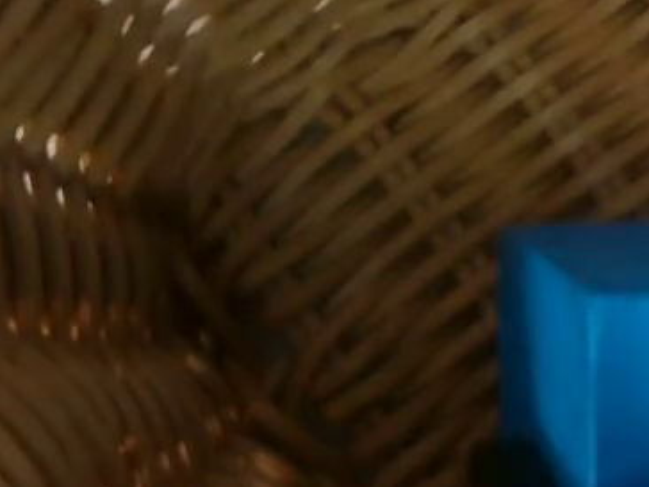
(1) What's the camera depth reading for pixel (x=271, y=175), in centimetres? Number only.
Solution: 15.8
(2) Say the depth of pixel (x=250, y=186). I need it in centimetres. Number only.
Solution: 15.7
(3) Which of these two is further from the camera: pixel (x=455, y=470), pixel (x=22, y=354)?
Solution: pixel (x=455, y=470)
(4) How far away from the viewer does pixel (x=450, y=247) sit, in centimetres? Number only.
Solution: 15.6
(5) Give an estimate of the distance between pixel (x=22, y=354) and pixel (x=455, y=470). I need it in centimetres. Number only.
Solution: 6.3
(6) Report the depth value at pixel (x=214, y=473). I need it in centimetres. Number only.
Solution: 13.5
